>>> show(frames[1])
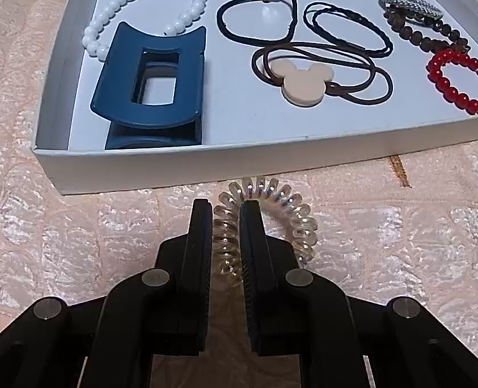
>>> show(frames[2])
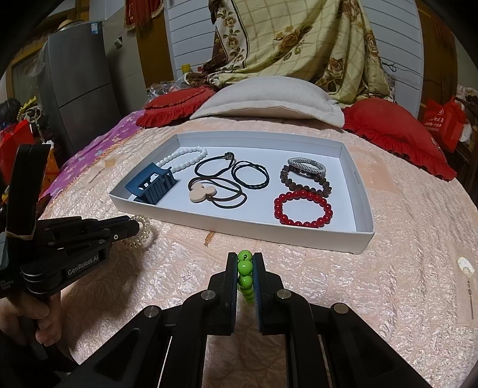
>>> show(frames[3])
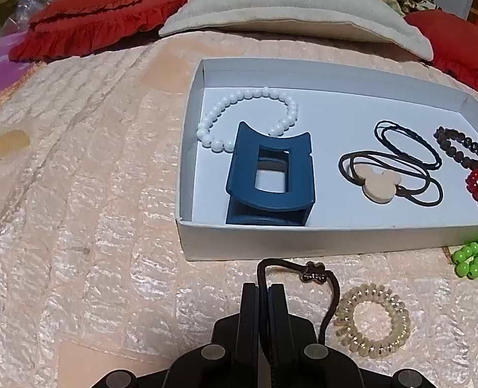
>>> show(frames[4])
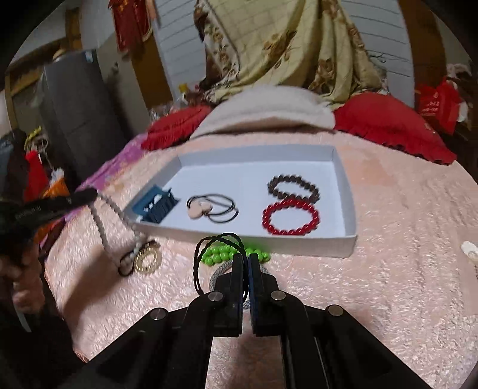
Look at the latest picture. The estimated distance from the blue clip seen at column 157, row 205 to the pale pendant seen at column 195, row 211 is seven centimetres.
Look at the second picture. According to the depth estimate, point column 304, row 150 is thirty centimetres from the camera.
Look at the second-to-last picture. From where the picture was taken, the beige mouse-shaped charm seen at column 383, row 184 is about nineteen centimetres away.
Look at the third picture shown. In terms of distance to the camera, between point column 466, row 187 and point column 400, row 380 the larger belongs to point column 466, row 187.
